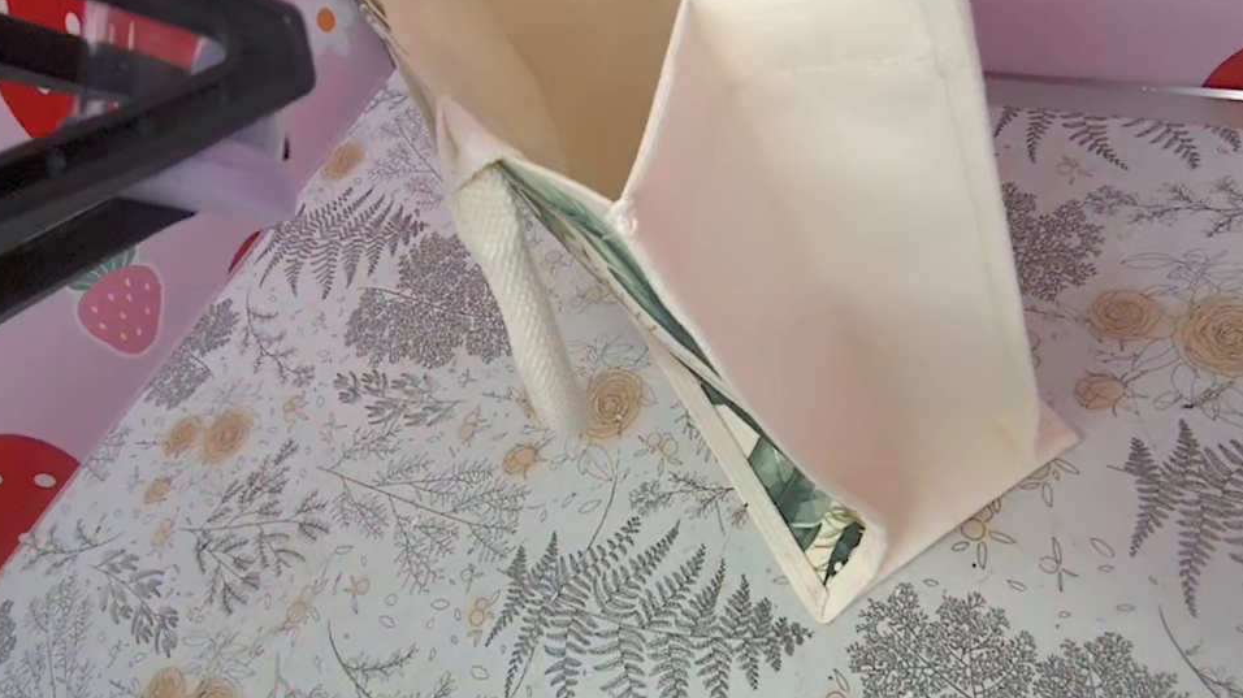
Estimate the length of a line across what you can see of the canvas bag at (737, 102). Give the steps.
Actual span ~ 13.3 cm
Opposite edges: (456, 222), (967, 5)
Span in pixels = sqrt((967 - 456)**2 + (222 - 5)**2) = 555 px
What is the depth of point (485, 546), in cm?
46.6
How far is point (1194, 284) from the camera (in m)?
0.395
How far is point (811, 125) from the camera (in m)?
0.236
